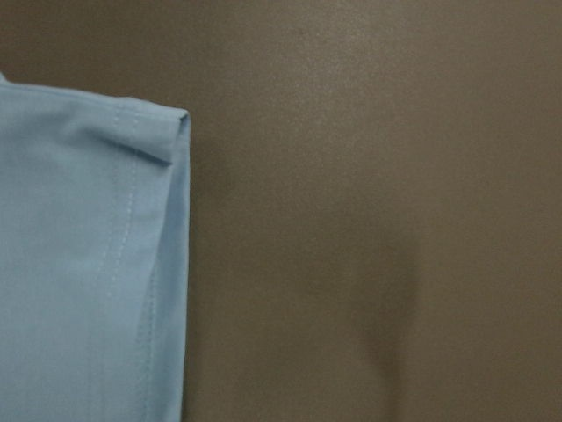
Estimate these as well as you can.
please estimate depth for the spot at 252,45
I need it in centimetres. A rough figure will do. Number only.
16

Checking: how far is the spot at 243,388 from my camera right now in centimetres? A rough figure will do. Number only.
16

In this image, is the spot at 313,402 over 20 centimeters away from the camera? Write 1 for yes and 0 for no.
0

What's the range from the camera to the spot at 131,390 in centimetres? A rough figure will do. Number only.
14

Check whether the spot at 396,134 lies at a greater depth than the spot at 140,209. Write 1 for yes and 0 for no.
1

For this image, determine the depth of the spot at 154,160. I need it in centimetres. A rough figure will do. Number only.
15

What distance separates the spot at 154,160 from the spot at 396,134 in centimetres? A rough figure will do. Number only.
10

